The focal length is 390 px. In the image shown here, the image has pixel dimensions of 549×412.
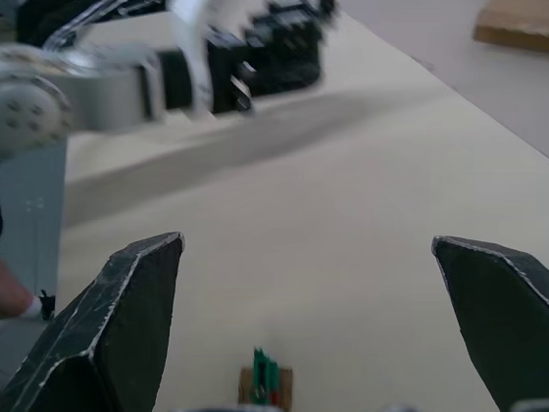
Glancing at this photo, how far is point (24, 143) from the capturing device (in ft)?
0.863

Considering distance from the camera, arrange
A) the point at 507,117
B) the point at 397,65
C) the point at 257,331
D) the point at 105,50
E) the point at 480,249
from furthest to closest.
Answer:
the point at 397,65 > the point at 507,117 > the point at 105,50 > the point at 257,331 > the point at 480,249

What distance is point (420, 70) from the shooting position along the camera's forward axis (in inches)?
16.60

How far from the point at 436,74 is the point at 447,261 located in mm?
381

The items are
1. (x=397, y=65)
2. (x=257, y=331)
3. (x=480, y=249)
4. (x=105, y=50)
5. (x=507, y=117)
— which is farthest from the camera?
(x=397, y=65)

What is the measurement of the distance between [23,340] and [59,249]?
15.5 centimetres

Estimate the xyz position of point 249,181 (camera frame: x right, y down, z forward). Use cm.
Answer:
(-1.9, -2.0, 31.1)

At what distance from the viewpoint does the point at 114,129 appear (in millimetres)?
283

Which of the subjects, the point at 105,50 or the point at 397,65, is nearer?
the point at 105,50

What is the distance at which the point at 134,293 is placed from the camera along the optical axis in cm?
7.1

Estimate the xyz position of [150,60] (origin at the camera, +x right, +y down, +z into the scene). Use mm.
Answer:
(-87, -104, 274)

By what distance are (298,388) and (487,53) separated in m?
0.440

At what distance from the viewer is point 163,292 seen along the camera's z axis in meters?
0.089

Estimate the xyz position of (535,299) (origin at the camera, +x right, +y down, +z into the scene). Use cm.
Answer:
(4.5, 1.6, 6.5)

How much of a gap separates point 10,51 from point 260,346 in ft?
0.808

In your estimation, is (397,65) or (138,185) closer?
(138,185)

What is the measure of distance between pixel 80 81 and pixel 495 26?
447 mm

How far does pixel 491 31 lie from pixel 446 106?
16.2cm

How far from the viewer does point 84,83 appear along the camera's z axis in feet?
0.848

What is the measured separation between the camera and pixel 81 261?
0.873 feet

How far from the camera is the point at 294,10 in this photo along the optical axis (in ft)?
0.976

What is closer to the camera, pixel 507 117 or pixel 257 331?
pixel 257 331

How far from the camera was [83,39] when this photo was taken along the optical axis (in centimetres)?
54.7
